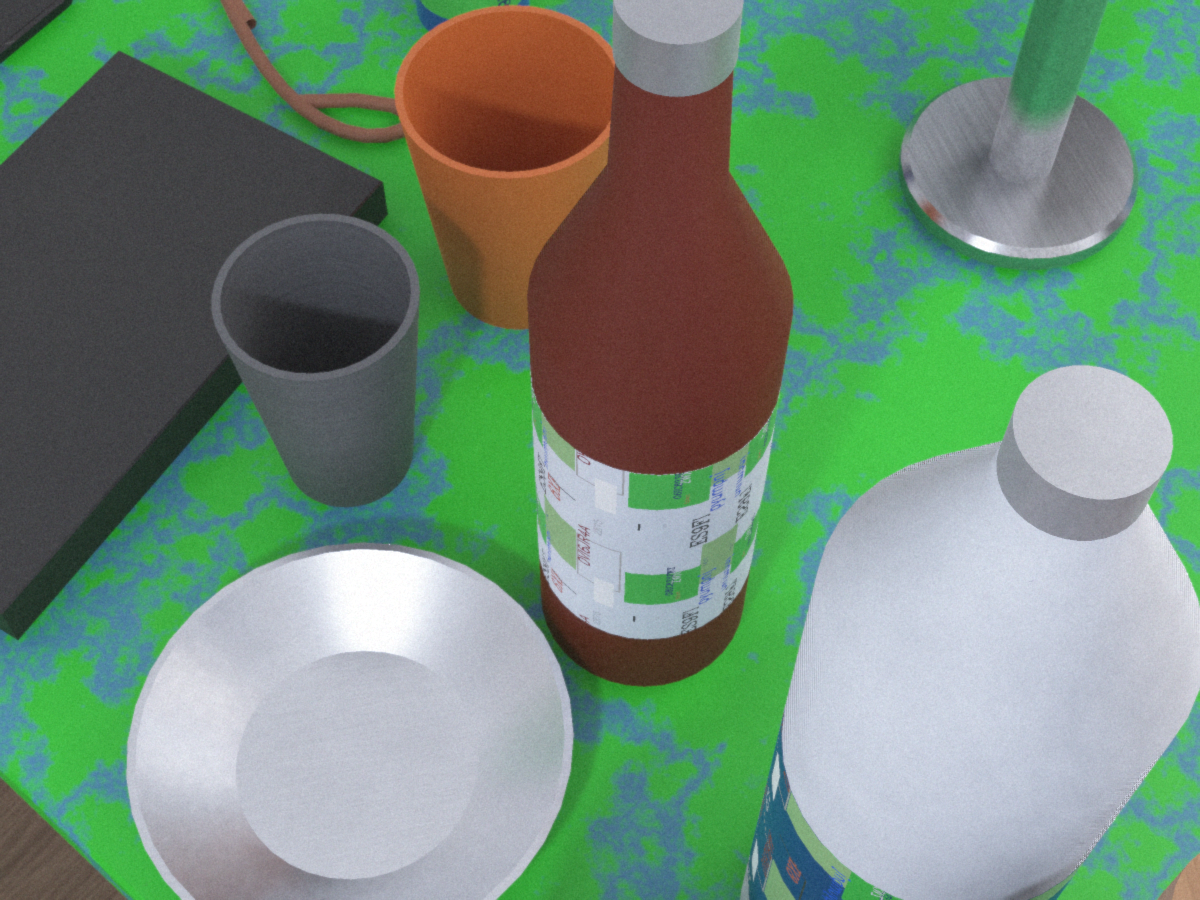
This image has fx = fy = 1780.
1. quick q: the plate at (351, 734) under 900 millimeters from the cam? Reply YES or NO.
YES.
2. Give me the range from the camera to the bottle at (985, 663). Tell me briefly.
365 millimeters or so.
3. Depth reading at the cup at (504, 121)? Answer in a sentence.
Its depth is about 713 millimeters.
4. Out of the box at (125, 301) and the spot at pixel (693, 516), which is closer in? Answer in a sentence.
The spot at pixel (693, 516) is the nearer one.
